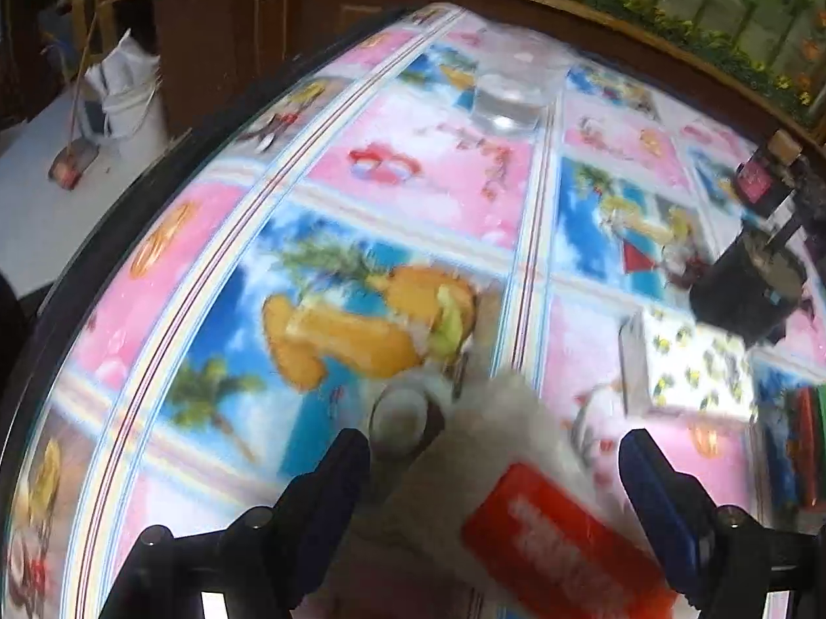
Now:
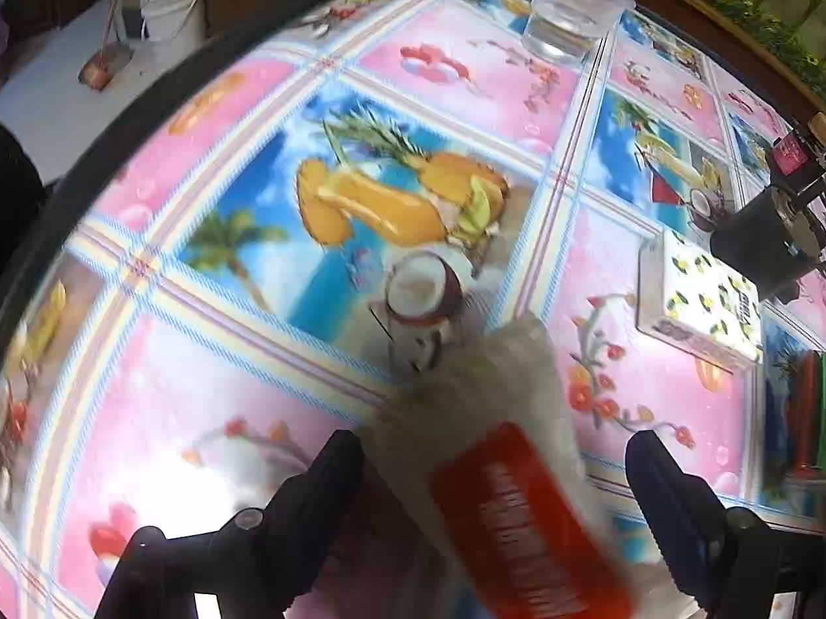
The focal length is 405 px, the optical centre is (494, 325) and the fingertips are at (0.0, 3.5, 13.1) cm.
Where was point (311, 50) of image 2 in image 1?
[259, 168]
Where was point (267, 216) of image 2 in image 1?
[241, 364]
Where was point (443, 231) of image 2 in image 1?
[417, 356]
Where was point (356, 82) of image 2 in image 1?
[309, 199]
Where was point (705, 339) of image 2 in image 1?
[696, 414]
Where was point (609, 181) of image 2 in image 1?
[579, 261]
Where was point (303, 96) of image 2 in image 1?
[256, 223]
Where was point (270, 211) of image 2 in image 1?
[243, 358]
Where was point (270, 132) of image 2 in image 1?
[229, 269]
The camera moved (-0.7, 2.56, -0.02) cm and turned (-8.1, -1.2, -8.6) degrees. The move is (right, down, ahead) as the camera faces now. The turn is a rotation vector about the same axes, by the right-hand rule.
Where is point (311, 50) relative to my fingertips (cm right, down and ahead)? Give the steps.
Match in image 1: (259, 168)
Lens distortion: too large to triangulate
Depth by eye ≈ 18.1 cm
Right of the camera ≈ -10.9 cm
Down from the camera ≈ -16.3 cm
From the fingertips = (right, down, depth) − fingertips = (-10.9, -16.3, 18.1) − (0.0, 3.5, 13.1) = (-10.9, -19.8, 5.0) cm
Between the fingers? no
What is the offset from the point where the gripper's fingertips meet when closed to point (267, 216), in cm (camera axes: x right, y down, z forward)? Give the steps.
Match in image 1: (241, 364)
Lens distortion: too large to triangulate
Depth by eye ≈ 14.4 cm
Right of the camera ≈ -9.4 cm
Down from the camera ≈ -4.5 cm
From the fingertips = (right, down, depth) − fingertips = (-9.4, -4.5, 14.4) − (0.0, 3.5, 13.1) = (-9.4, -8.0, 1.3) cm
Between the fingers? no
